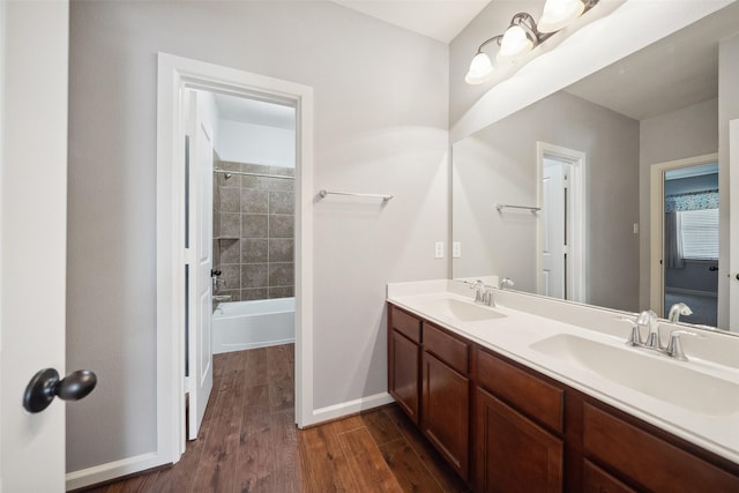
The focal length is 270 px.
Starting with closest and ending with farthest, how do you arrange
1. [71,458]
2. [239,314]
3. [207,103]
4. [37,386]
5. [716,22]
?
[37,386]
[716,22]
[71,458]
[207,103]
[239,314]

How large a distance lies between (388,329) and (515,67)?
181cm

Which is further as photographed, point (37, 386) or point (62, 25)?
point (62, 25)

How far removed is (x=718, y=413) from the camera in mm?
782

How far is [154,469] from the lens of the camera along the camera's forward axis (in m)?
1.40

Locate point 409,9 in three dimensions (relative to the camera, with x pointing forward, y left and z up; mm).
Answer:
(1805, -262, 1554)

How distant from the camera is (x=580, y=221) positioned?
1.38 meters

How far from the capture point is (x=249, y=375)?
7.76 ft

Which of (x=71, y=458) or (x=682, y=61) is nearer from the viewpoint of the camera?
(x=682, y=61)

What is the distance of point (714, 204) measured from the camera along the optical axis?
3.11ft

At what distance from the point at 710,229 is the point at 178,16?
2506mm

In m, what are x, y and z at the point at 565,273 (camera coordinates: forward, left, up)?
(1.43, -1.02, -0.14)

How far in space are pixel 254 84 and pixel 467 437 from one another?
2089mm

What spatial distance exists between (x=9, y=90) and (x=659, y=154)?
1826mm

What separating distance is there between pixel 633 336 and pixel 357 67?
2.03 metres

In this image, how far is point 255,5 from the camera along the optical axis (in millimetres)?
1580

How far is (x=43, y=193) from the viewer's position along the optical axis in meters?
0.51

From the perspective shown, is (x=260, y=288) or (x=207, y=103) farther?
(x=260, y=288)

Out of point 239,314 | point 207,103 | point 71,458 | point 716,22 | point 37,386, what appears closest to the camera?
point 37,386

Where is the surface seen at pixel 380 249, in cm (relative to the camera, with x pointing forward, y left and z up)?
(191, -8, -2)

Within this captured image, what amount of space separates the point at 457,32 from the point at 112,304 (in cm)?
272

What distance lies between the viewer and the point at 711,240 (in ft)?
3.14

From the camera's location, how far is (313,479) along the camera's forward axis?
135 cm
